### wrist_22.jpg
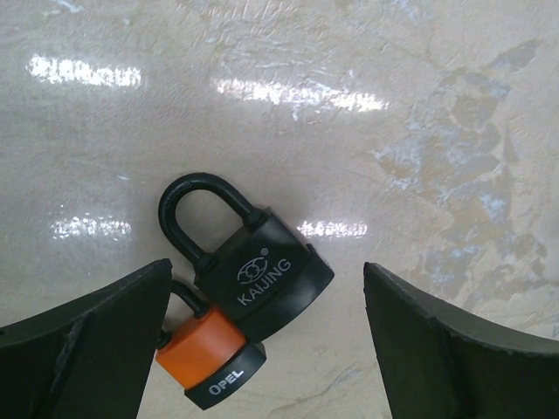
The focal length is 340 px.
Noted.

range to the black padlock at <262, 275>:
6.5in
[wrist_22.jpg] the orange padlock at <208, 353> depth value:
6.9in
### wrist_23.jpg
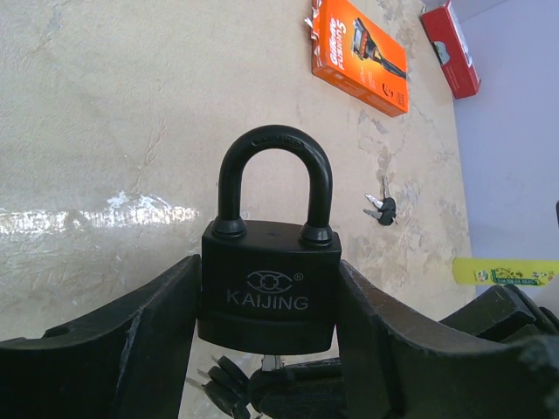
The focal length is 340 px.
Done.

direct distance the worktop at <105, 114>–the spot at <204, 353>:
7.6in
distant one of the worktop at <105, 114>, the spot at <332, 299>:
the worktop at <105, 114>
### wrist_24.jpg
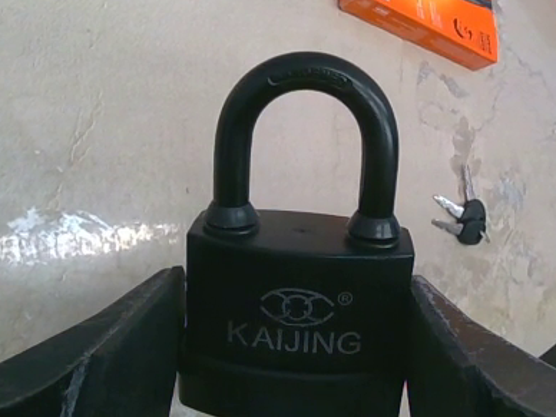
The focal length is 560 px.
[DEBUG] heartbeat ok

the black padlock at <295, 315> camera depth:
4.8in
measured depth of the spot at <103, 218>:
10.7in
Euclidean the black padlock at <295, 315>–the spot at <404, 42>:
14.5in
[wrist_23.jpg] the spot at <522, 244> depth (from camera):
25.0in
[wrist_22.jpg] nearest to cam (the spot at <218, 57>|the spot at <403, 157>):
the spot at <218, 57>
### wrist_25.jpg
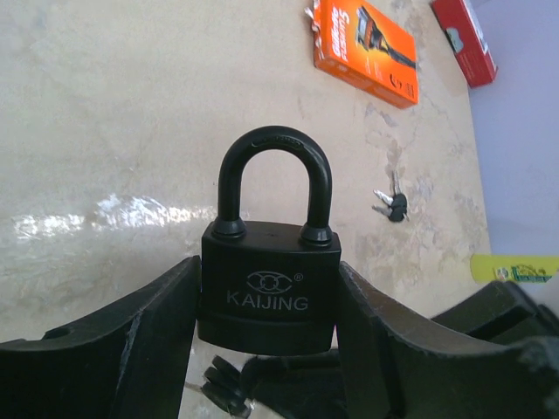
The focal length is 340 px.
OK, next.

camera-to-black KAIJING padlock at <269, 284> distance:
4.8in
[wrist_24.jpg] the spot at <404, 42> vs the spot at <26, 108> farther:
the spot at <404, 42>
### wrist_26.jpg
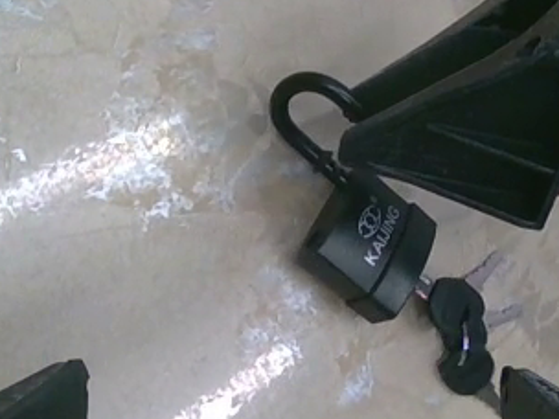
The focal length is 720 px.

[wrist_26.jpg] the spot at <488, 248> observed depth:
15.0in
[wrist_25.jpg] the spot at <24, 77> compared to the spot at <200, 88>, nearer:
the spot at <24, 77>
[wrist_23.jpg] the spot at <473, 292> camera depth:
25.6in
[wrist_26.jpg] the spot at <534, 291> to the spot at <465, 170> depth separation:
5.0in
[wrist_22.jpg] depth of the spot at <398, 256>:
8.3in
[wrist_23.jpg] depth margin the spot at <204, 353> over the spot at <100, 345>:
7.9in
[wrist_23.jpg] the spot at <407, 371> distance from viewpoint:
2.6in
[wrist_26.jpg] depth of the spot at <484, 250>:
15.0in
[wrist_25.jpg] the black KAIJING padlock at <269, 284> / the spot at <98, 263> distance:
6.0in
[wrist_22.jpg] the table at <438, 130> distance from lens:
7.7in
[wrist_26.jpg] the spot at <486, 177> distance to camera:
10.5in
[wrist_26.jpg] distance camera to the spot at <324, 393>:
12.4in
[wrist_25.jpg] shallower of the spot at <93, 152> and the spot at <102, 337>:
the spot at <102, 337>
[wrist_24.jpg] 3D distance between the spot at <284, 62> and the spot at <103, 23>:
7.9in
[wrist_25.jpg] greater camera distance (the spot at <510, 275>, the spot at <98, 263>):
the spot at <510, 275>
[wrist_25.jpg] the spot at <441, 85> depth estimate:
22.4in
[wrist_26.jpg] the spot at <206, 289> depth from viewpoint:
11.7in
